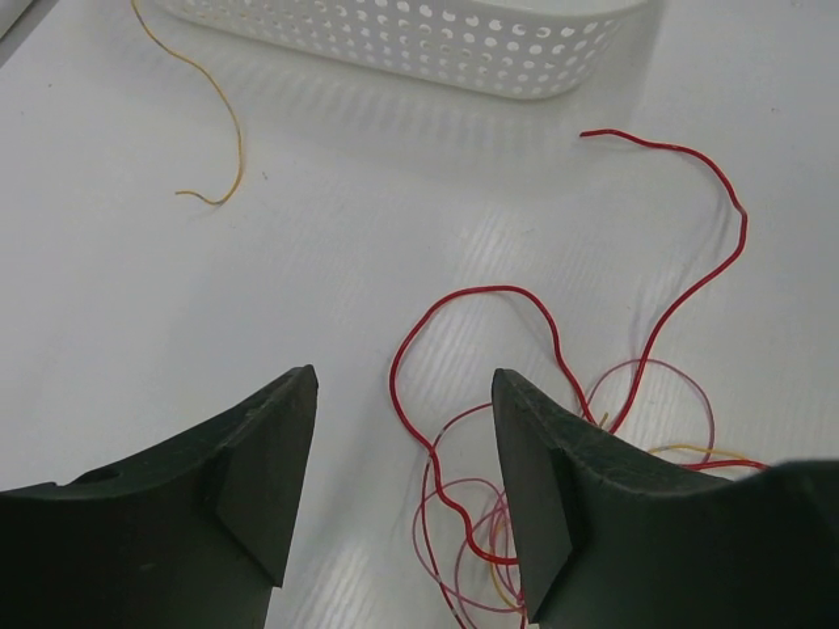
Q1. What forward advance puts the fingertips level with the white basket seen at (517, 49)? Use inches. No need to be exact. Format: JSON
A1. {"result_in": 7}

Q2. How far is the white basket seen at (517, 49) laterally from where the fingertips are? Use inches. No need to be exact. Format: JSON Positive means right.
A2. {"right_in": 2}

